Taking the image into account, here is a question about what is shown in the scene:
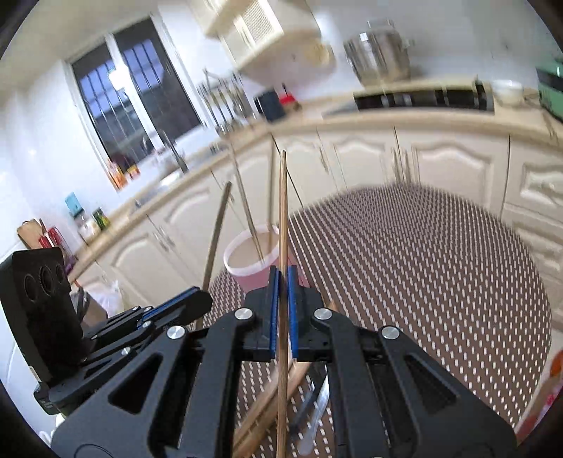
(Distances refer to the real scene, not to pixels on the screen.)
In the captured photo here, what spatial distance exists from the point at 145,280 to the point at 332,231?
111.7 centimetres

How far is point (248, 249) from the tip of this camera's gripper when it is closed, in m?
0.158

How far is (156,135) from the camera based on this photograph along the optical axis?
1382mm

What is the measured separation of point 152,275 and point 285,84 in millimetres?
1723

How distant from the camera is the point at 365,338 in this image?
69 mm

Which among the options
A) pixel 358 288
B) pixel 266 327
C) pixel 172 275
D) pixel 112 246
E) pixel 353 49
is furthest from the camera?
pixel 172 275

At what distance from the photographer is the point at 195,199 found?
1.079 meters

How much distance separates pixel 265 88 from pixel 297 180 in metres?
0.993

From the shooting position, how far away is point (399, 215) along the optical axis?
0.347 meters

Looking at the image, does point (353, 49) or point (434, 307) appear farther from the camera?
point (353, 49)

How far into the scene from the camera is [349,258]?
1.045 ft

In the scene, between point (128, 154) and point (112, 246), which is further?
point (128, 154)

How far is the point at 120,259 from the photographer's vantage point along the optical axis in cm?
91.1

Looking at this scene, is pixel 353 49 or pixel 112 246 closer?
pixel 353 49

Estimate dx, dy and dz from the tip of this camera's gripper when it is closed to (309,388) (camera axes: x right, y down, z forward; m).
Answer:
(0.027, 0.147, 0.051)

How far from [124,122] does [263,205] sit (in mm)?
1293

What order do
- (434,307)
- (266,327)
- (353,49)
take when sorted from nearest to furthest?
(266,327)
(434,307)
(353,49)

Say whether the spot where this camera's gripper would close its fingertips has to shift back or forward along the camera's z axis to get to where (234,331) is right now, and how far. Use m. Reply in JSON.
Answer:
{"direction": "back", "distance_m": 0.059}

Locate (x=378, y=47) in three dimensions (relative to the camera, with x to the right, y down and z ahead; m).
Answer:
(0.376, -0.669, 0.597)

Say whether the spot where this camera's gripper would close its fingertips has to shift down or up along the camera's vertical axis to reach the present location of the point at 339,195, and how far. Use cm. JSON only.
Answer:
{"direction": "up", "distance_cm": 8.6}

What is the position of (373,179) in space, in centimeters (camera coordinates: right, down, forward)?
(36.9, -15.7, 82.6)

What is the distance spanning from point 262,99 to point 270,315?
1454 millimetres

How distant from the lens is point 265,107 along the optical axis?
1307 millimetres

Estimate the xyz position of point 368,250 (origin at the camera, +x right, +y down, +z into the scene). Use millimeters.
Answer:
(132, 51, 316)

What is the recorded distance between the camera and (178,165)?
1463mm

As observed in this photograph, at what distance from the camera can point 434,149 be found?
0.522 meters

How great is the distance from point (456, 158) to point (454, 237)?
1.289 feet
